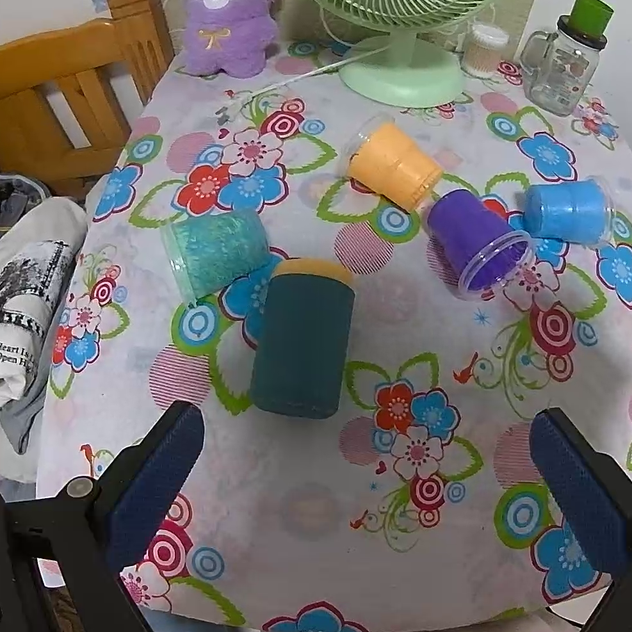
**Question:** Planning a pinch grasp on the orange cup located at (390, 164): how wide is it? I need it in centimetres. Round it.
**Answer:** approx. 8 cm

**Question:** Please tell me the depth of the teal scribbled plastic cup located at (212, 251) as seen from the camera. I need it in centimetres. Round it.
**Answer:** approx. 28 cm

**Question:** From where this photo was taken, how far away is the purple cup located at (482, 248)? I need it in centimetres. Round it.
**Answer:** approx. 29 cm

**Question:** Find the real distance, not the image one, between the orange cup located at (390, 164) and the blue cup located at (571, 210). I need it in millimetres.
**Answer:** approx. 180 mm

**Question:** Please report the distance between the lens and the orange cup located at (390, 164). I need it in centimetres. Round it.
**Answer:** approx. 34 cm

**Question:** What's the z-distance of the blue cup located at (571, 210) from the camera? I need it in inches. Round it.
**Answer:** approx. 13 in

